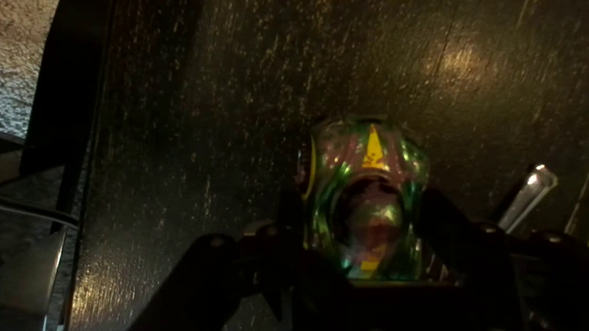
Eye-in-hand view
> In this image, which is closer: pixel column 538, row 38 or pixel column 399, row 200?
Pixel column 399, row 200.
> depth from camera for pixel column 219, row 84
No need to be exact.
17cm.
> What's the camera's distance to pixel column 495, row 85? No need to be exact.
18cm.
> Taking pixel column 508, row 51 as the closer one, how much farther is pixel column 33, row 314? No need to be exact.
31cm.
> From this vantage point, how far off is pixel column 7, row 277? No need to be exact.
47cm.
